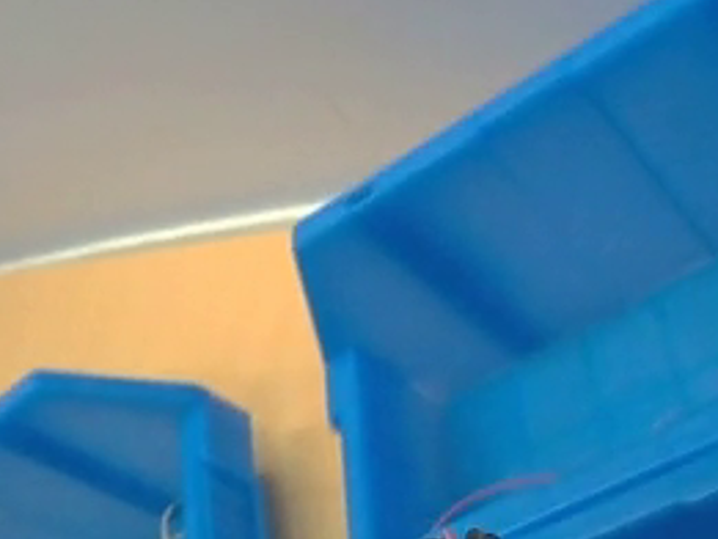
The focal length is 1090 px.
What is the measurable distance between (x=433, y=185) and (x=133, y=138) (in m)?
0.265

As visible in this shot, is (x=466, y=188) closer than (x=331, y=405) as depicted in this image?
Yes

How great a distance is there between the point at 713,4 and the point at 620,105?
4.3 centimetres

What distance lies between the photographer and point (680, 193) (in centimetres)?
37.9

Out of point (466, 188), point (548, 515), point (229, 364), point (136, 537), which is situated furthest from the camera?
point (229, 364)

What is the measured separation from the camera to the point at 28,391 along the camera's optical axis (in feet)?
1.521

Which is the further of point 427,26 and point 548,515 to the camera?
point 427,26

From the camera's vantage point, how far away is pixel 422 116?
494 millimetres

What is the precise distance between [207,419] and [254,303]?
0.121m

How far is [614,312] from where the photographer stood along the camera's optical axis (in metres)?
0.420

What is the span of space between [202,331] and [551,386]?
0.248 meters

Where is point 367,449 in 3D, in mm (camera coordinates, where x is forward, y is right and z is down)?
(405, 3, 67)

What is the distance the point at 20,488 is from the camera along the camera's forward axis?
501 millimetres

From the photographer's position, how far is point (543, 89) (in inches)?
13.63

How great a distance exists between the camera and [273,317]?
576mm

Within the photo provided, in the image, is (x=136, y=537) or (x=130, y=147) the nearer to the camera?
(x=136, y=537)

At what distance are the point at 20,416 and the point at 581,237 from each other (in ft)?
0.804

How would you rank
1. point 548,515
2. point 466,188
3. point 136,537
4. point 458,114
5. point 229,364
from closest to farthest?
point 548,515
point 466,188
point 458,114
point 136,537
point 229,364

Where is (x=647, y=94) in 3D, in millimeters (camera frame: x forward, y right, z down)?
(347, 92, -55)

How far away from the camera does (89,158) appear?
62.9cm

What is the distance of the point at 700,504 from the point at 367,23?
0.878 ft

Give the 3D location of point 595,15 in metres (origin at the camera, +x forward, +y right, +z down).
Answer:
(0.402, 0.087, -0.092)

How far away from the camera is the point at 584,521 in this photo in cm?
25.4
